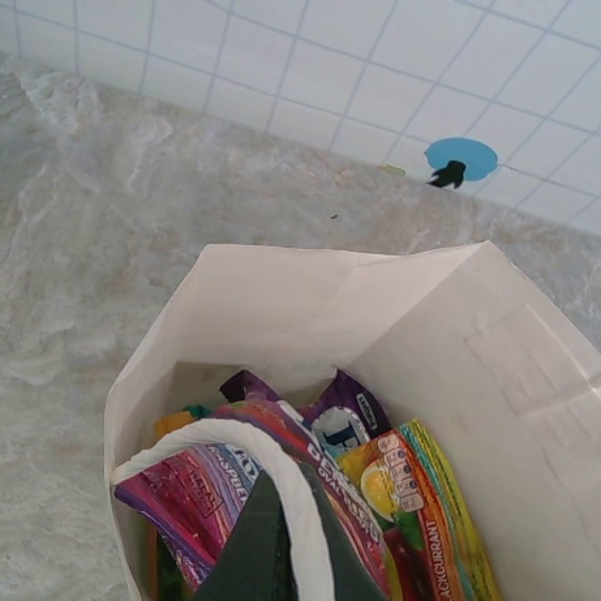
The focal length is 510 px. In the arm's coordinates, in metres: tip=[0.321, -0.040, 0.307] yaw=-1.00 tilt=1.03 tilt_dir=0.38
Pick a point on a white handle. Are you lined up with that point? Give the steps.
White handle: pixel (309, 546)
Going straight down, the gripper lands at: (158, 577)
Gap right in the picture: about -0.005 m (measured parallel to the ground, though from here the point appears right of the landing spot)
Gap up in the picture: about -0.012 m (measured parallel to the ground, though from here the point appears above the landing spot)
Picture right, in the arm's axes = (cos(yaw), sin(yaw)) = (cos(-1.00), sin(-1.00)) = (0.540, -0.841)
Picture up, in the arm's axes = (-sin(yaw), cos(yaw)) = (0.841, 0.540)
Move = gap right * picture right + gap up * picture up = -0.005 * (0.540, -0.841) + (-0.012) * (0.841, 0.540) = (-0.013, -0.002) m
Target = tip + move = (0.321, -0.040) + (-0.013, -0.002) = (0.308, -0.042) m
Distance to move = sqrt((-0.013)^2 + (-0.002)^2) = 0.013 m
Lined up (within 0.02 m)? 0.013 < 0.02, so yes
